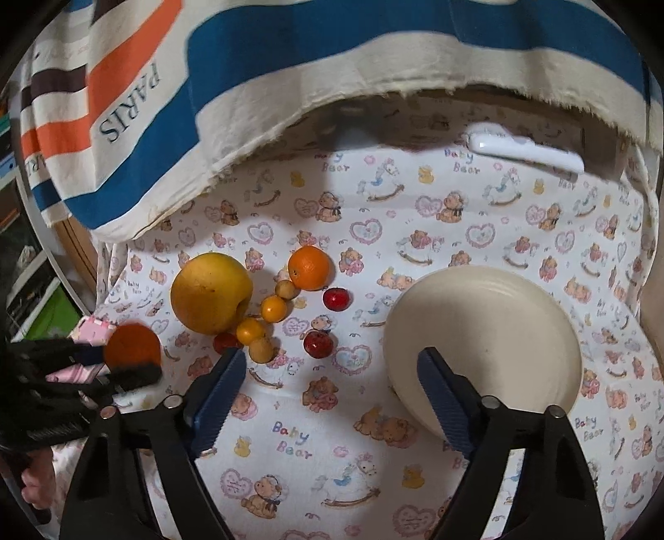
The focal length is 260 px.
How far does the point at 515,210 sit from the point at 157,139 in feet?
1.295

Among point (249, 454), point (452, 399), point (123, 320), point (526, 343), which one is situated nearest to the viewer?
point (452, 399)

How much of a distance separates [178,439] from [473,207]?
0.948 ft

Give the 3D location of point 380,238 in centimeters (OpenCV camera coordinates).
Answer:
(5.5, -4.8, 28.3)

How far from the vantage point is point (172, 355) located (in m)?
0.248

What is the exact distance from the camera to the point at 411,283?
0.937 ft

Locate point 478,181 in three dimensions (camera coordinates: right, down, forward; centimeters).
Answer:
(14.6, -9.9, 21.1)

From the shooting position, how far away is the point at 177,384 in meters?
0.216

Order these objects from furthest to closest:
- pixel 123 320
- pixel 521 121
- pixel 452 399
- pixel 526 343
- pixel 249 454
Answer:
1. pixel 123 320
2. pixel 521 121
3. pixel 526 343
4. pixel 249 454
5. pixel 452 399

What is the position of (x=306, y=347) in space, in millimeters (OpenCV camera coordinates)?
(-23, 59, 220)

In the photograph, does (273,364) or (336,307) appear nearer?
(273,364)

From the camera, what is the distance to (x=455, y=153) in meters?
0.206

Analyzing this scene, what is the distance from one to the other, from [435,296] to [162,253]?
411 mm

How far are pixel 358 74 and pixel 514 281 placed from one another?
0.253 metres

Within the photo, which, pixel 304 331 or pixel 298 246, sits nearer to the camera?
pixel 304 331

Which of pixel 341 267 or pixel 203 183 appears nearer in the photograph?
pixel 203 183

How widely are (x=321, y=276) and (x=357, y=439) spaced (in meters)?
0.173

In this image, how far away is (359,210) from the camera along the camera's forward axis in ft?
0.870

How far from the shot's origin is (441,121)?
265 mm

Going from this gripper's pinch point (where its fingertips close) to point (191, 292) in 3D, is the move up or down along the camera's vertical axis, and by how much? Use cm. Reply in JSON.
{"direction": "up", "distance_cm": 2.5}

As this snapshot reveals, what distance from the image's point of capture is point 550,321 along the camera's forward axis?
0.604ft

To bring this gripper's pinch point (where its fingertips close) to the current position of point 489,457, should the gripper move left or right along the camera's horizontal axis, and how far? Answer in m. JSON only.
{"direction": "right", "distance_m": 0.040}

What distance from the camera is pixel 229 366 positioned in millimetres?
92

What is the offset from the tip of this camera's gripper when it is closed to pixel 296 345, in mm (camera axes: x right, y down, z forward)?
(-36, 27, 114)

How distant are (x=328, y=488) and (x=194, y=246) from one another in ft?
1.170

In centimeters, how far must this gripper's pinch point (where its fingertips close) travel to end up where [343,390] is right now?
8.9

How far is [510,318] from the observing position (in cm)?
21.0
